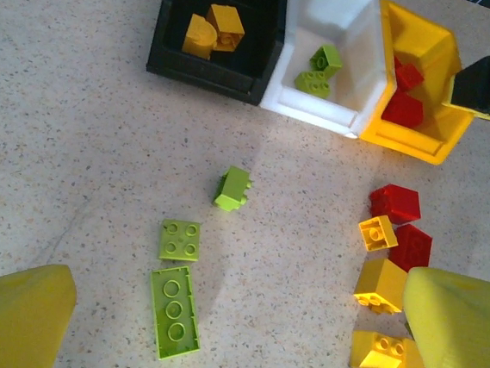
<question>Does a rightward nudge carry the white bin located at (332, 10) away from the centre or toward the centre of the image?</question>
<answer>away from the centre</answer>
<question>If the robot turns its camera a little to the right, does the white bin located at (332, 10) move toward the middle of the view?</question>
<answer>yes</answer>
